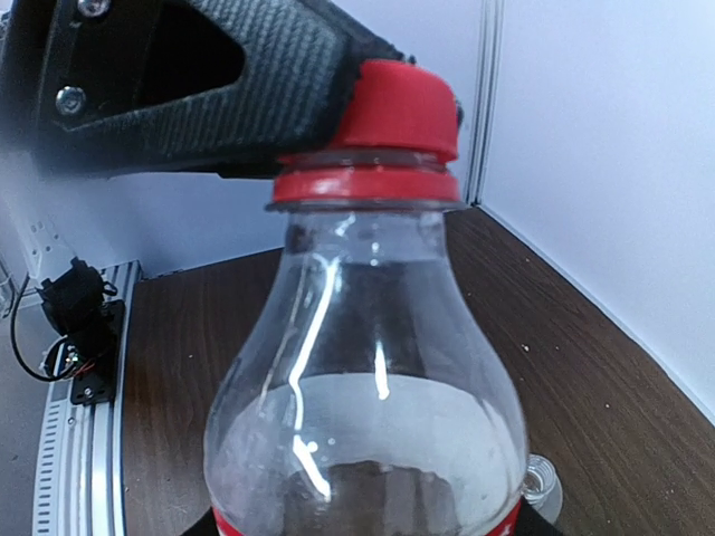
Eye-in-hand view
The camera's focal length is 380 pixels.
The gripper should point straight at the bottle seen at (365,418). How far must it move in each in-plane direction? left by 0.001 m, up by 0.042 m
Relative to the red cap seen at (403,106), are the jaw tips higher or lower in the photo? lower
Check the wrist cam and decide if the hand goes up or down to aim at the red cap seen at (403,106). up
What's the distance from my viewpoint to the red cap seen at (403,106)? around 0.050 m
